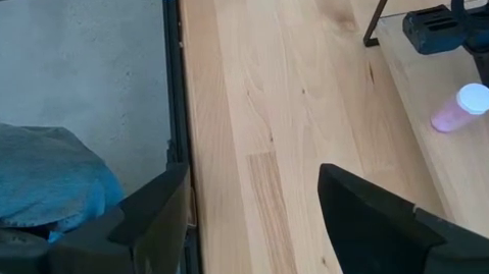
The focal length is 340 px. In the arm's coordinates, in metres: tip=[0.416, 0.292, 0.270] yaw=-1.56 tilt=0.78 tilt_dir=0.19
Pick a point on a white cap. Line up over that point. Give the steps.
White cap: at (475, 97)
Where the gripper would land: (277, 247)
Gap right in the image ≈ 0.176 m
Gap up in the image ≈ 0.114 m
Image right, in the arm's axes = (cos(yaw), sin(yaw)) = (cos(-1.56), sin(-1.56)) = (0.011, -1.000)
Image up, in the arm's axes = (-sin(yaw), cos(yaw)) = (1.000, 0.011)
Move = gap right · image right + gap up · image up = 0.176 · (0.011, -1.000) + 0.114 · (1.000, 0.011) = (0.116, -0.175) m
Target = tip + move = (0.416, 0.292) + (0.116, -0.175) = (0.532, 0.117) m
Distance to move = √(0.116² + (-0.175)²) = 0.210 m
Lined up to begin with (within 0.02 m)? 0.210 ≥ 0.02, so no
